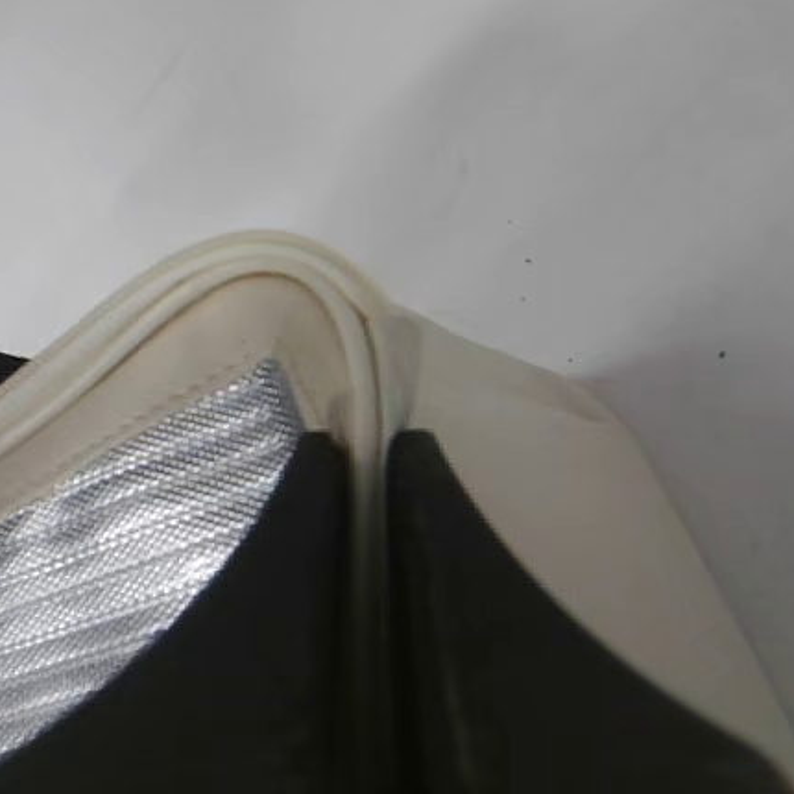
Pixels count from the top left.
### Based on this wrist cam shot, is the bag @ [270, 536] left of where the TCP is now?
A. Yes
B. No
A

